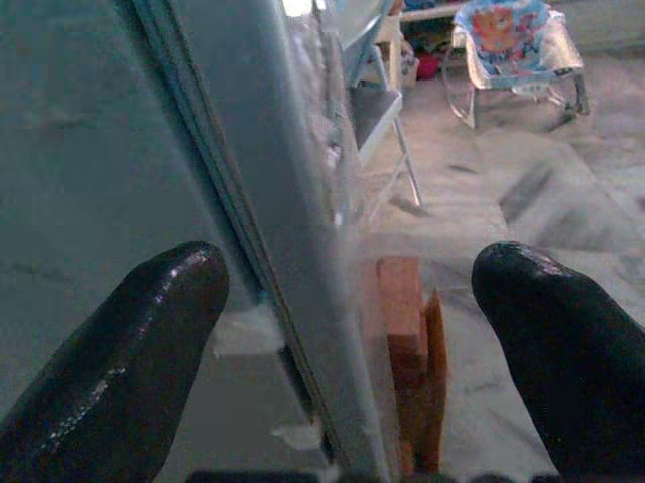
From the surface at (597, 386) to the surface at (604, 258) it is 1193 mm.
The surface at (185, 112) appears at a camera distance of 146 mm.
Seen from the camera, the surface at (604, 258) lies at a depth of 1045 mm.
